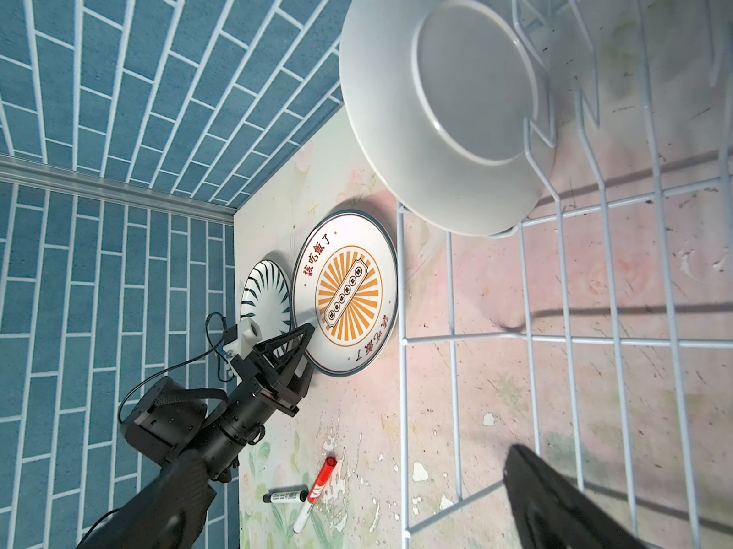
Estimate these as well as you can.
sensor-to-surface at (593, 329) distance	232 millimeters.
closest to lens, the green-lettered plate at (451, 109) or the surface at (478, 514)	The green-lettered plate at (451, 109).
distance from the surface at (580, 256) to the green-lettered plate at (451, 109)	143 millimeters.
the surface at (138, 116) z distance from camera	480 millimeters.
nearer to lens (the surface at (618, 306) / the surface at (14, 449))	The surface at (618, 306).
